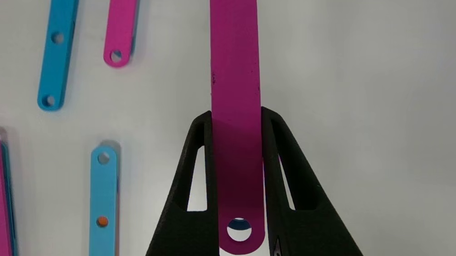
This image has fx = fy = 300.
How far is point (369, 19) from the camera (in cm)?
25.0
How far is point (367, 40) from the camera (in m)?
0.250
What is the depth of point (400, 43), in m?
0.251
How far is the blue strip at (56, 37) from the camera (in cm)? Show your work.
Real size ≈ 2.0 cm
Opposite edges: (46, 36), (72, 40)
Size in pixels = √((72 − 46)² + (40 − 36)²) = 26 px
Depth = focal length × real size / size in pixels = 300 × 2.0 / 26 = 23.1 cm
